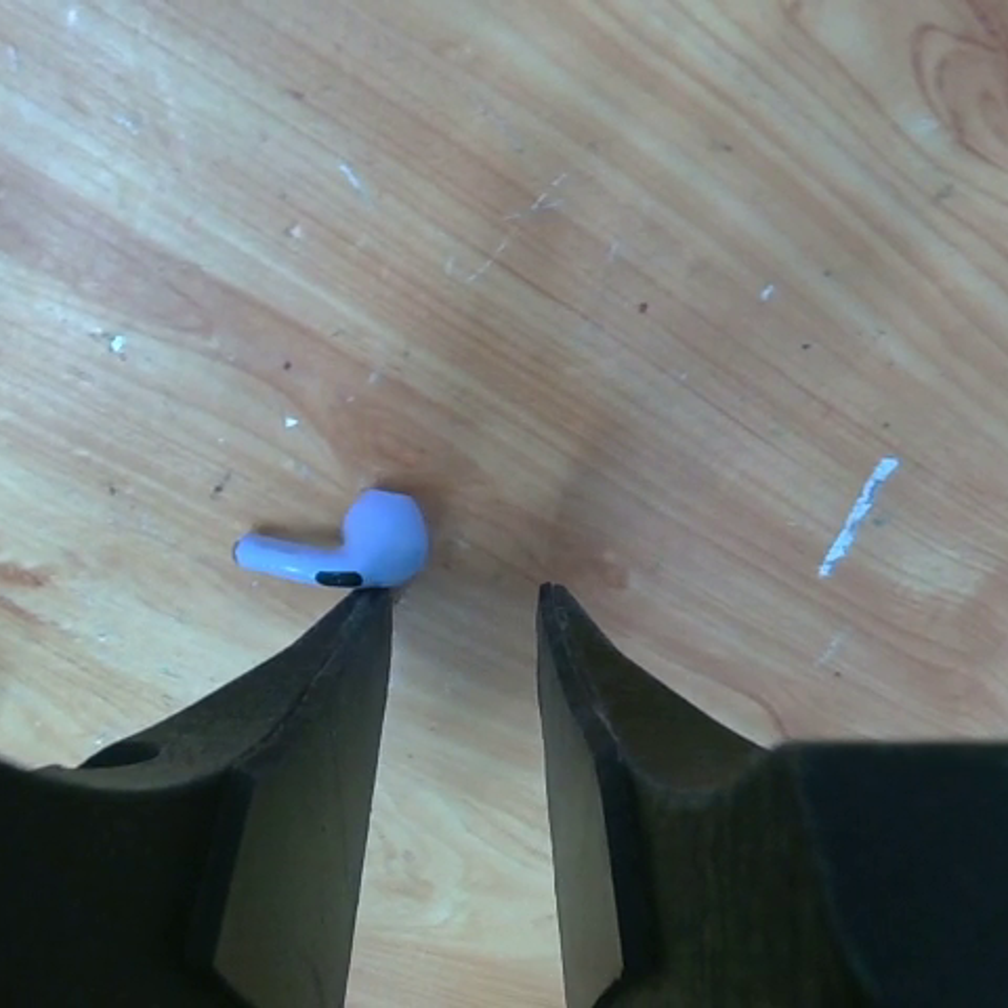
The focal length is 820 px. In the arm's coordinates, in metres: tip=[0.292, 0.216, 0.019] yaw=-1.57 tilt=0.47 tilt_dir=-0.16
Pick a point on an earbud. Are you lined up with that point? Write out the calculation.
Earbud: at (385, 551)
Where the gripper would land: (461, 593)
Offset right in the picture ≈ -0.013 m
Offset up in the picture ≈ 0.013 m
Picture right, in the arm's axes = (cos(yaw), sin(yaw)) = (cos(-1.57), sin(-1.57)) = (0.001, -1.000)
Picture up, in the arm's axes = (-sin(yaw), cos(yaw)) = (1.000, 0.001)
Move = offset right · picture right + offset up · picture up = -0.013 · (0.001, -1.000) + 0.013 · (1.000, 0.001) = (0.013, 0.013) m
New position = tip + move = (0.292, 0.216) + (0.013, 0.013) = (0.305, 0.229) m
Length of the move = √(0.013² + 0.013²) = 0.018 m
Lined up (within 0.02 m)? 0.018 < 0.02, so yes
